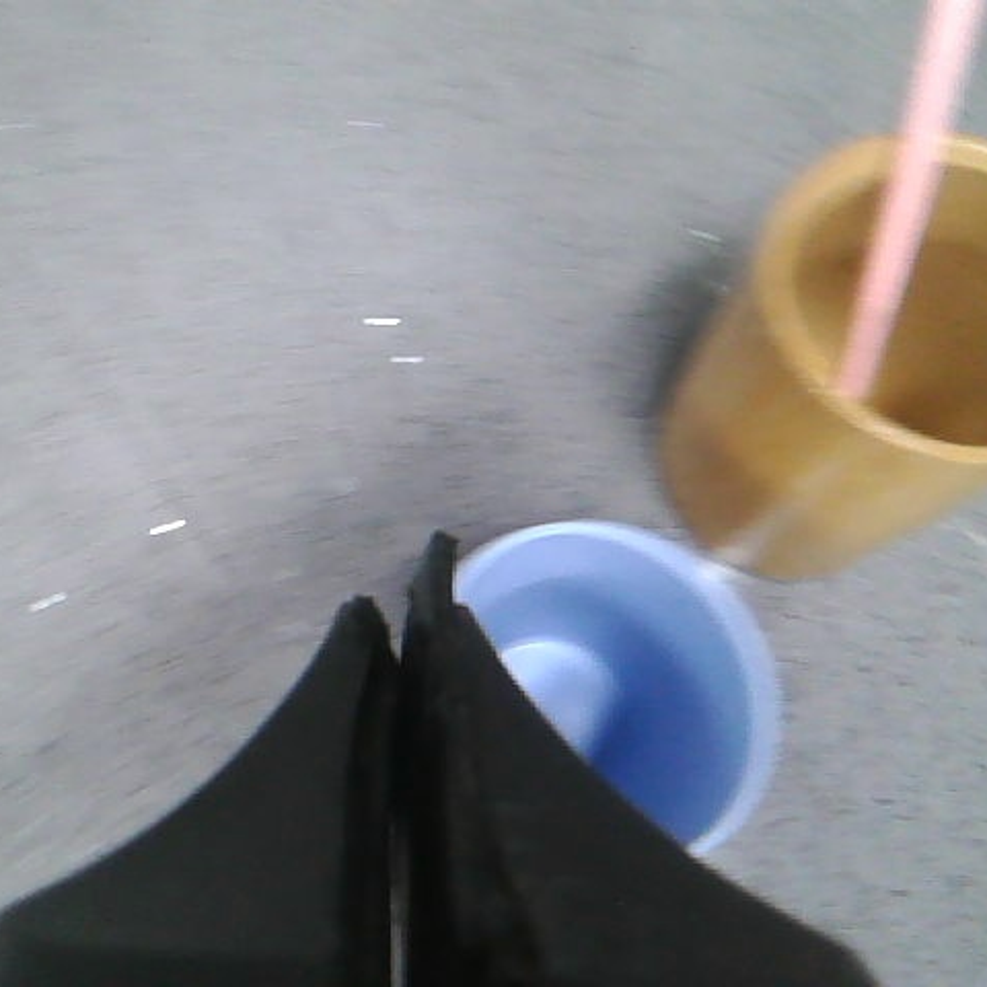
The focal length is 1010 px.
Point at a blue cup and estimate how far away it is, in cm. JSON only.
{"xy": [622, 632], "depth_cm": 27.6}
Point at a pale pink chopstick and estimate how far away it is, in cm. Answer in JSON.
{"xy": [951, 31], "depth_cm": 20.8}
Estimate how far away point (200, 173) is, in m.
0.382
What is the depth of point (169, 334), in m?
0.362
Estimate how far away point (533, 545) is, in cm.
23.1
